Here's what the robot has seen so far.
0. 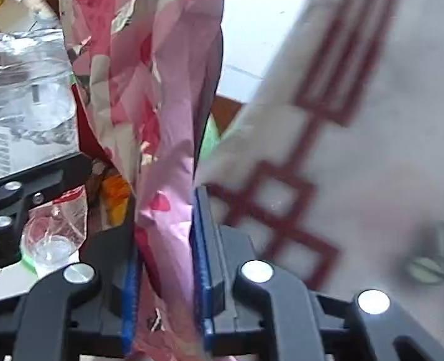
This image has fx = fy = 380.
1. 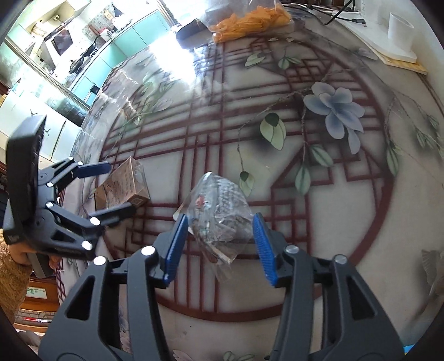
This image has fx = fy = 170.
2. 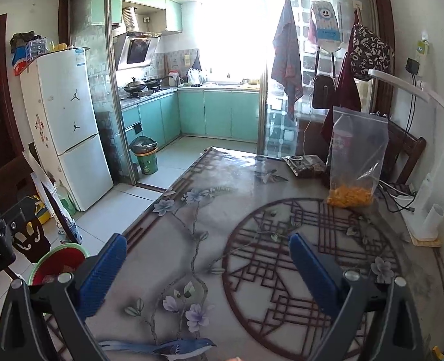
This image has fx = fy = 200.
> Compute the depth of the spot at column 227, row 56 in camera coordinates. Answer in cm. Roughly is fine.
265 cm
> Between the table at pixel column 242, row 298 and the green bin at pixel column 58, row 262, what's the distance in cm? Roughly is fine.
58 cm
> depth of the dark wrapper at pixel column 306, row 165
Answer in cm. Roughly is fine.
62 cm
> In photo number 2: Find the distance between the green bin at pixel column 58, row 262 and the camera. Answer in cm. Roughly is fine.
44 cm
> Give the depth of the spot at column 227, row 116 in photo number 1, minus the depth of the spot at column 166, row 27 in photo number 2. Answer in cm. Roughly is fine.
-206 cm
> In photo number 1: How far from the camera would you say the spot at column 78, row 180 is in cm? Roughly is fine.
28 cm
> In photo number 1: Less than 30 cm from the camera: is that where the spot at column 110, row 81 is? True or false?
false
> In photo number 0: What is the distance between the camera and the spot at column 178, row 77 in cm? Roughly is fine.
8 cm
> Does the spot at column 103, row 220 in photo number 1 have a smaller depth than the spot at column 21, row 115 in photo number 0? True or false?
true
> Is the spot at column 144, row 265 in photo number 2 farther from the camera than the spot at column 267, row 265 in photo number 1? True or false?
true
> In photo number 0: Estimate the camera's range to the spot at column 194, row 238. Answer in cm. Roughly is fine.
9 cm
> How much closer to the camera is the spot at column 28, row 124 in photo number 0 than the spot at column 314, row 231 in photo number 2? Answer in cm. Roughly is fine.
27 cm
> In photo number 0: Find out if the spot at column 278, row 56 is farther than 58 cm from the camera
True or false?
false
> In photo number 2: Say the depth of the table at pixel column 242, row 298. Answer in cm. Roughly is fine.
30 cm
